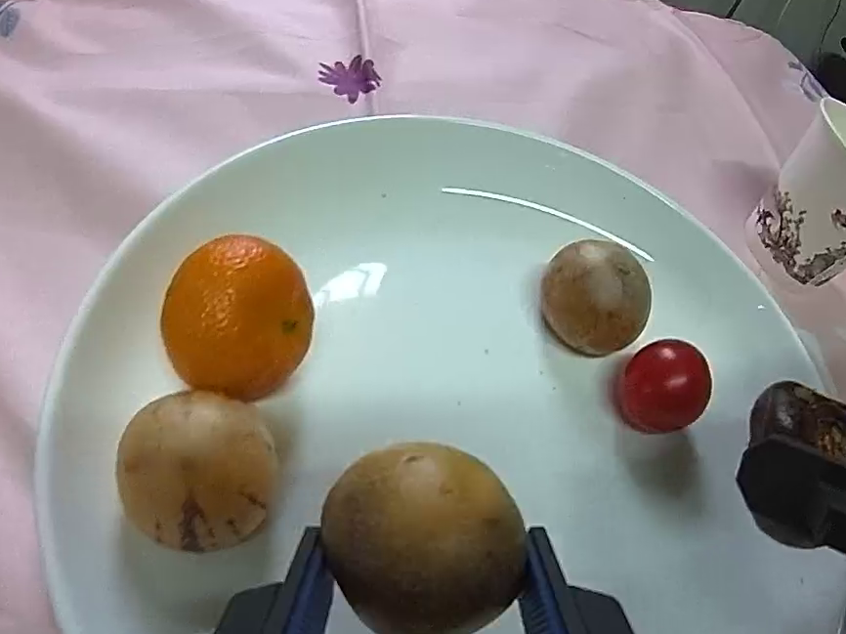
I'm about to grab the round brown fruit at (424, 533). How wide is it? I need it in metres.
Best guess: 0.036 m.
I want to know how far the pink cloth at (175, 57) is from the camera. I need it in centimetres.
Roughly 24.4 cm.
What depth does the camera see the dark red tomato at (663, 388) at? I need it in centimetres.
18.3 cm or so.
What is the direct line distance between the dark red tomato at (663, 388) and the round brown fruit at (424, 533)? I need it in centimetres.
I'd say 11.4 cm.
